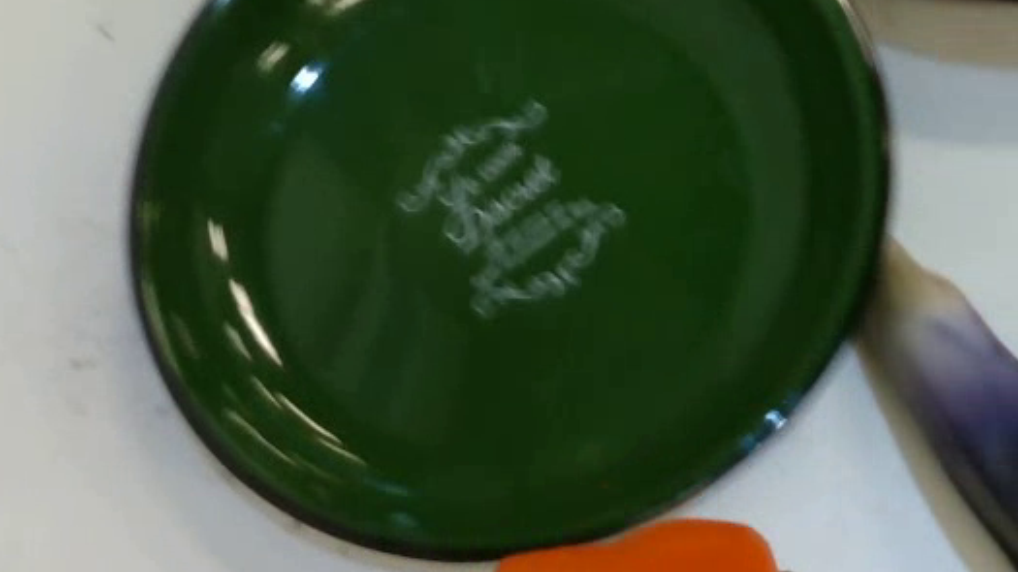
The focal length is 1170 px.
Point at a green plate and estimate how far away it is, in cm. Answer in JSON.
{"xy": [505, 249], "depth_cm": 36.8}
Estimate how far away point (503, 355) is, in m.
0.362
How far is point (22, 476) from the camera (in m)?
0.394
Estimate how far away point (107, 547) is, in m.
0.383
